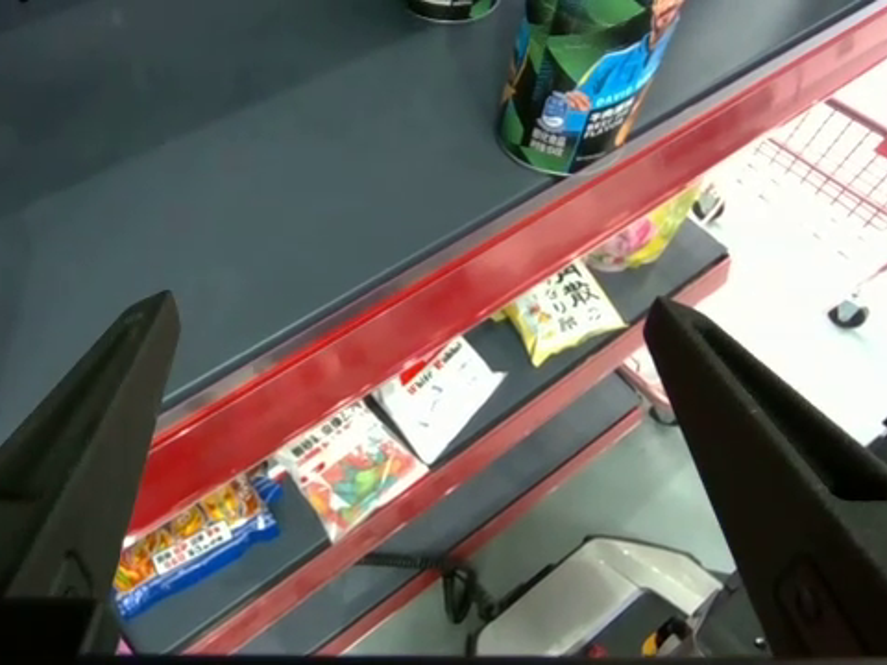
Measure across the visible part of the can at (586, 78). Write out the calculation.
Actual size ≈ 6.3 cm
Edge pixels: (512, 57), (646, 95)
Apparent size = √((646 - 512)² + (95 - 57)²) = 139 px
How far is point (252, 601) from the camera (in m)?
0.584
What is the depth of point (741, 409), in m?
0.095
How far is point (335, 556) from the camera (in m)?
0.619
